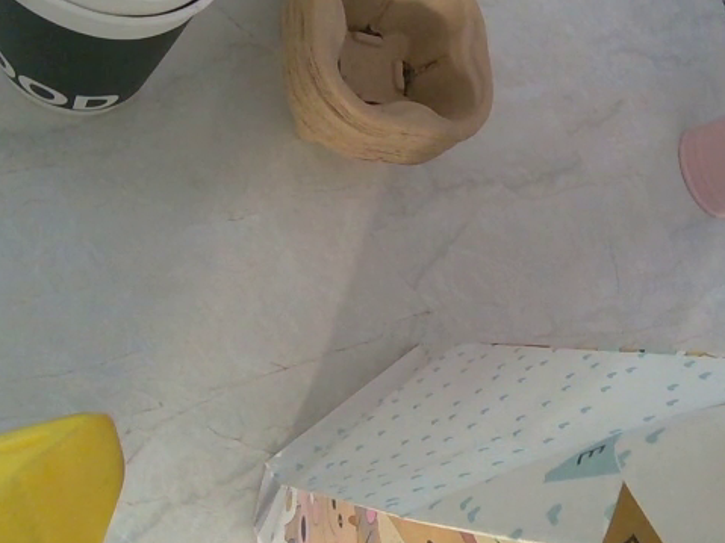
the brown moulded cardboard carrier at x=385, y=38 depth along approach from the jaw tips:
284 mm
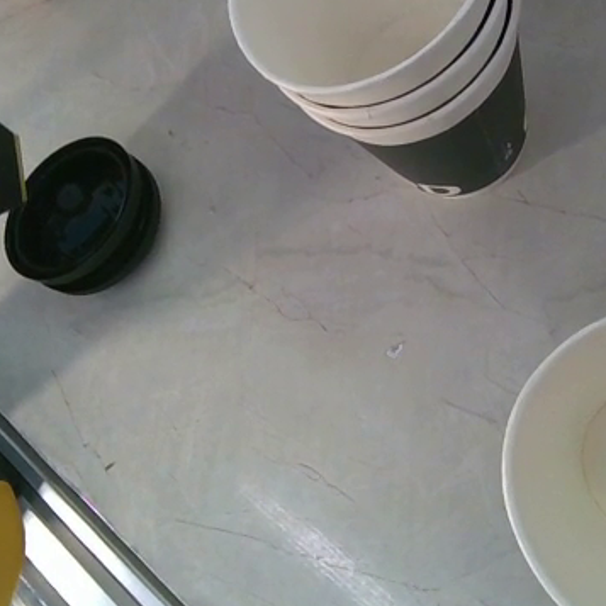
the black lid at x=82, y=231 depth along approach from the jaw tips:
285 mm
